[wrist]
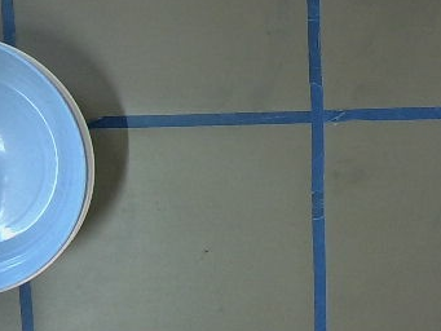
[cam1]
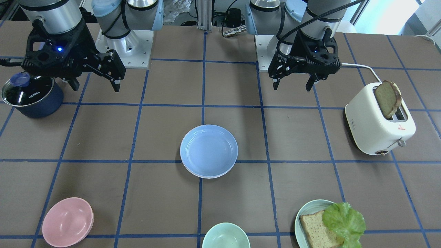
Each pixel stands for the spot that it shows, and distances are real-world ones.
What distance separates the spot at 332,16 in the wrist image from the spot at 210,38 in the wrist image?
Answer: 10.0 cm
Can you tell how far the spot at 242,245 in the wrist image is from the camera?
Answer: 50.5 cm
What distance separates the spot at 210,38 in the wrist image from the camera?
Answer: 48.3 cm
